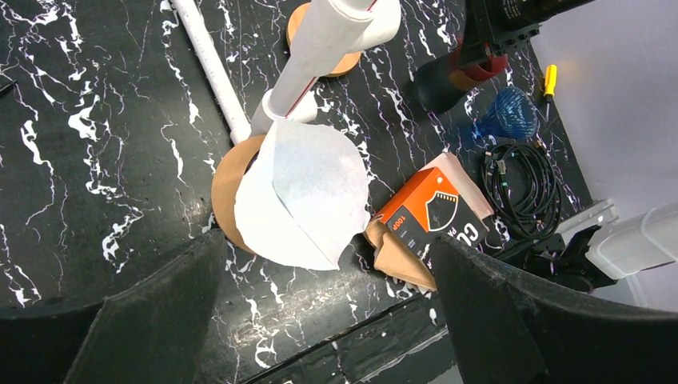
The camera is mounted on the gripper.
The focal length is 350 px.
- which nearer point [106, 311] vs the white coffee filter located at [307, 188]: point [106, 311]
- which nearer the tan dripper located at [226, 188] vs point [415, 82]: the tan dripper located at [226, 188]
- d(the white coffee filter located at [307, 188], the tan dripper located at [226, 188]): 10 centimeters
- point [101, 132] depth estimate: 41 centimeters
